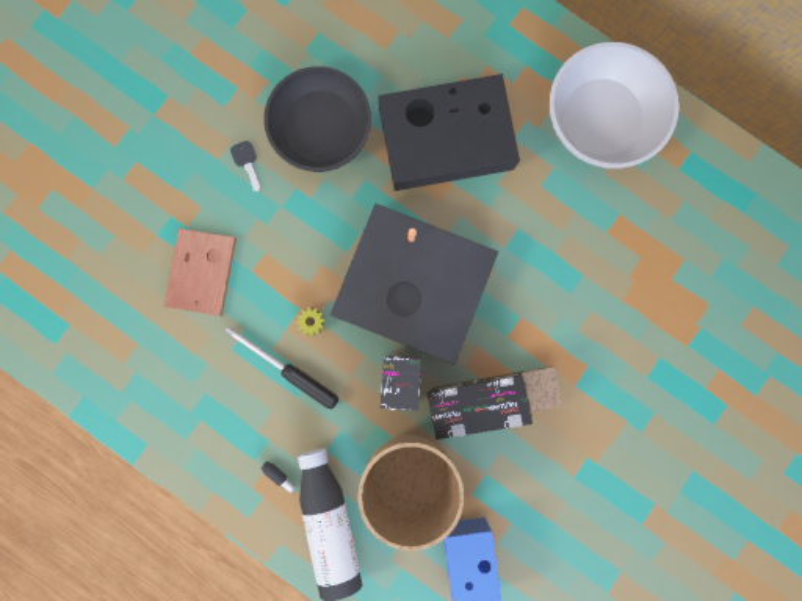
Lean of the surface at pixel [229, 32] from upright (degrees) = 90
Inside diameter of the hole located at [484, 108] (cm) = 1.3
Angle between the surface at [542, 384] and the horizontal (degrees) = 0
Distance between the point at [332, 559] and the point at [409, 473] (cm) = 11.4
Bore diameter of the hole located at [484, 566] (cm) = 1.3
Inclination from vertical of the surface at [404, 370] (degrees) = 90
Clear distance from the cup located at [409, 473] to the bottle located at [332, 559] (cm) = 2.6
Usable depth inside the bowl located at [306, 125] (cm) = 2.3
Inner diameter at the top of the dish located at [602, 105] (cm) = 12.8
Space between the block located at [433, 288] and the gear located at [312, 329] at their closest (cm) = 0.9
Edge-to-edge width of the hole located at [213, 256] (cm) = 1.6
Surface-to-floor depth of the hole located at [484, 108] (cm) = 1.2
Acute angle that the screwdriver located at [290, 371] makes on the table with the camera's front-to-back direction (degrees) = 59
